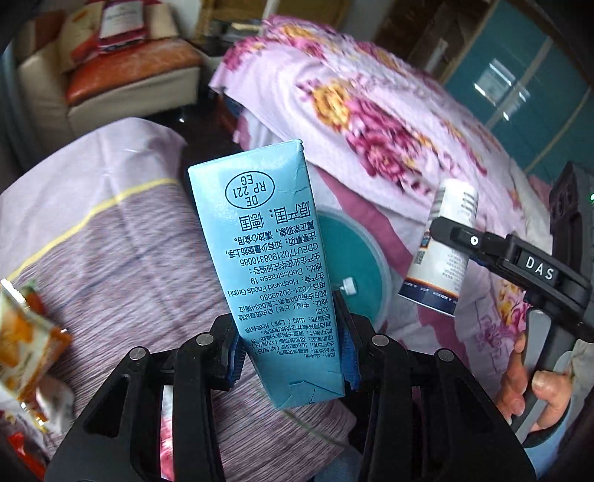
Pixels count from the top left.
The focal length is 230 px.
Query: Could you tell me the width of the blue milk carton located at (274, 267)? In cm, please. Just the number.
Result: 4.0
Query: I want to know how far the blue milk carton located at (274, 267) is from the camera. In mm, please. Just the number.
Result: 81
